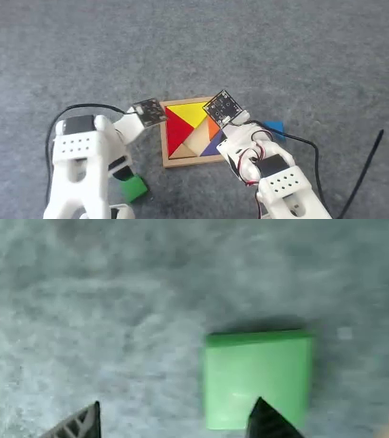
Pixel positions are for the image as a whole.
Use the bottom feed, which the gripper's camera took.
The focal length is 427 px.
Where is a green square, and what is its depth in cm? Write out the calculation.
Position in the image: (258, 377)
Endpoints: (203, 379), (311, 376)
Span in pixels = √((311 − 203)² + (379 − 376)²) = 108 px
Actual span ≈ 3.8 cm
Distance = focal length × actual span ÷ span in pixels = 427 × 3.8 ÷ 108 = 15.0 cm
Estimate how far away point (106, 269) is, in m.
0.144
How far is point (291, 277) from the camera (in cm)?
14.3
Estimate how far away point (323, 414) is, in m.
0.165
